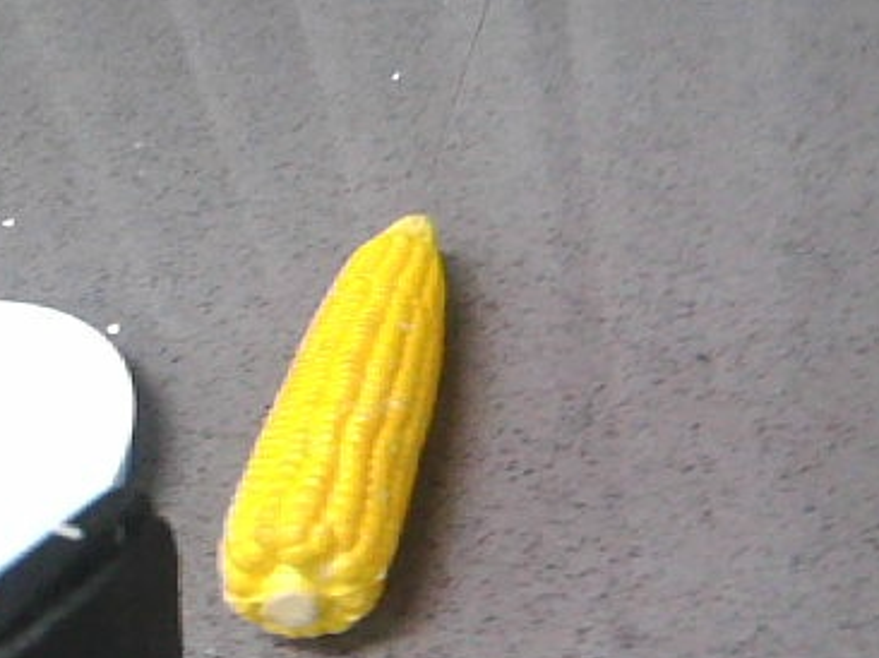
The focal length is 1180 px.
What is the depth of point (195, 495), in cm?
39.2
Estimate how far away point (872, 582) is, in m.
0.336
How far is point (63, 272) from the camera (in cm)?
50.6
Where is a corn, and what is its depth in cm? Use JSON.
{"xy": [320, 500], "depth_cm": 32.1}
